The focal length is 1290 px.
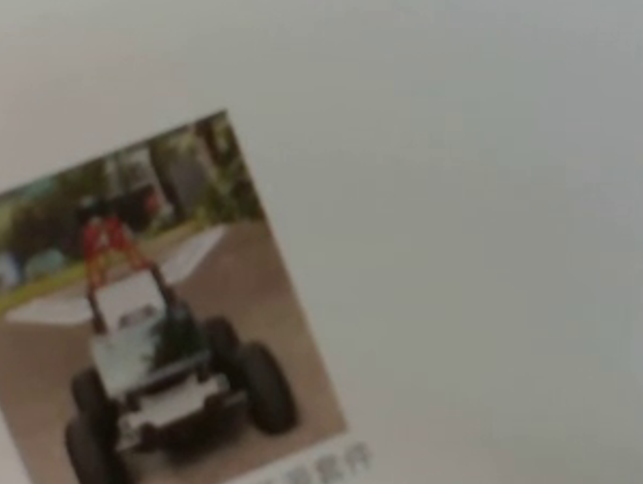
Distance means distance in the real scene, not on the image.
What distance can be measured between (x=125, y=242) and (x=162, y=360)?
1.1 cm

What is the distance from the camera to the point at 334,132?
0.115 m

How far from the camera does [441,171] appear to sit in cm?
11.6

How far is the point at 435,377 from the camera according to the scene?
11.4 centimetres

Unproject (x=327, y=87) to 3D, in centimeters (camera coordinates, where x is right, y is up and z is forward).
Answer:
(0.1, 1.3, 11.5)

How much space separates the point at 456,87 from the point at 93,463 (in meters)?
0.046

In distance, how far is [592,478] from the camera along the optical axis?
11.5cm

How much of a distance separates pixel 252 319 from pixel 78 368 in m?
0.015

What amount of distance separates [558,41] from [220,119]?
0.031 metres

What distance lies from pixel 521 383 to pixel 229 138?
34 mm

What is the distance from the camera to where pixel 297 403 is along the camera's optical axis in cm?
11.2

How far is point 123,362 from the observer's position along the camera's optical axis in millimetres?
111

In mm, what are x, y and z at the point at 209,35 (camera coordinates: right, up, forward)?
(-10, 18, 114)

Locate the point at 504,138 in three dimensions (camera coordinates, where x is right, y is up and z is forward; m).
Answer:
(0.016, 0.009, 0.117)

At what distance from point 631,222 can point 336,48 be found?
0.031 metres

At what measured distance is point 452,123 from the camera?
11.6cm

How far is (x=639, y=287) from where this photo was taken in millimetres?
117

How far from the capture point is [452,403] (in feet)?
0.375
